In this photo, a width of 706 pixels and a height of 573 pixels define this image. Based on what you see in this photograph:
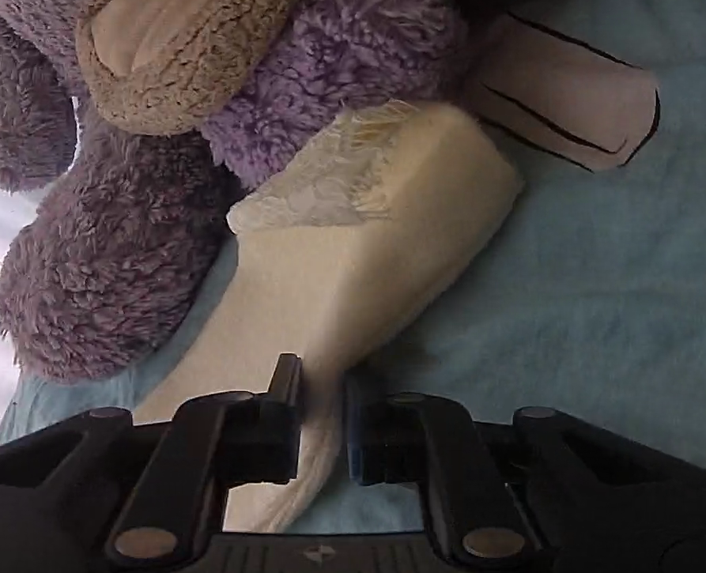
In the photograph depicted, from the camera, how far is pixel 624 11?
0.135m

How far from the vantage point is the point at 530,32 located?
15.8 cm

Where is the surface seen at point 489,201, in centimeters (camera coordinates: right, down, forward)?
(3.4, -2.1, 14.2)

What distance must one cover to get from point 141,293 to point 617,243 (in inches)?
7.02

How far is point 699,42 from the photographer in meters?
0.117

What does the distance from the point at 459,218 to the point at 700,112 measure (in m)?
0.064

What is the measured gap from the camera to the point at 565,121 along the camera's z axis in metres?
0.141

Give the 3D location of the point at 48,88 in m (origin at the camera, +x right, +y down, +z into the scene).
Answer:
(-0.165, -0.105, 0.276)

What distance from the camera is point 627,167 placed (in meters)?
0.125

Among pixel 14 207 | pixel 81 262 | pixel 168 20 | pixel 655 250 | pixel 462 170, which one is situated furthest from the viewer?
pixel 14 207

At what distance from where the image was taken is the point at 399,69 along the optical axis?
0.144 meters

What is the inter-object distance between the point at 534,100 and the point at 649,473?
0.110m

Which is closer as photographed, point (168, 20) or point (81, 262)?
point (168, 20)

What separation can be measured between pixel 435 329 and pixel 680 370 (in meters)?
0.066

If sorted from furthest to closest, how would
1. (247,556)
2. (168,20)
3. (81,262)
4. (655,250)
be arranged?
(81,262) → (168,20) → (655,250) → (247,556)

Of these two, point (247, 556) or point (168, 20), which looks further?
point (168, 20)

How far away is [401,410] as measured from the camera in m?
0.099

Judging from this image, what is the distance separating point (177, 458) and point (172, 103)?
124 millimetres

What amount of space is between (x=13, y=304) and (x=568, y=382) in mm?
229

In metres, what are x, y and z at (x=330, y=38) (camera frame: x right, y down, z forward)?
(-0.006, -0.065, 0.146)

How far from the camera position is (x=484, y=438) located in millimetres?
87

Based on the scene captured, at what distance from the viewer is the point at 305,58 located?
0.151 meters

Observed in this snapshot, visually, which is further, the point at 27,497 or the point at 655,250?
the point at 655,250
